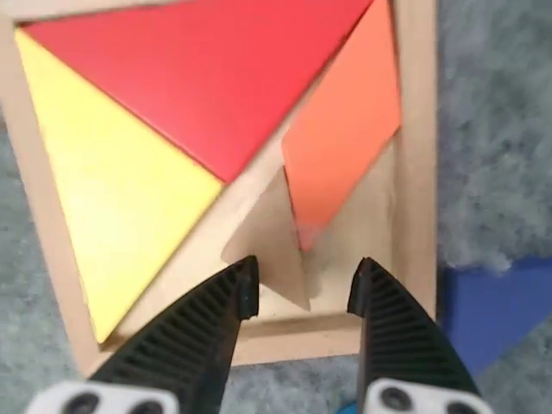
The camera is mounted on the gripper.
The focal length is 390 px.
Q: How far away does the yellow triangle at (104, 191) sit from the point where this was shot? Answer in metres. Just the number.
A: 0.125
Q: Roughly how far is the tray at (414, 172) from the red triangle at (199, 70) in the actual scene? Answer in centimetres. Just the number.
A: 7.1
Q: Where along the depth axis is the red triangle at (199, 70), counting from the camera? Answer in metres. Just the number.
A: 0.115
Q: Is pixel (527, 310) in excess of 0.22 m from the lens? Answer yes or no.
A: no
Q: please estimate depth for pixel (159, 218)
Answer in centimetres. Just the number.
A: 12.7
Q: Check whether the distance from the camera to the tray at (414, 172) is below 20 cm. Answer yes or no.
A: yes
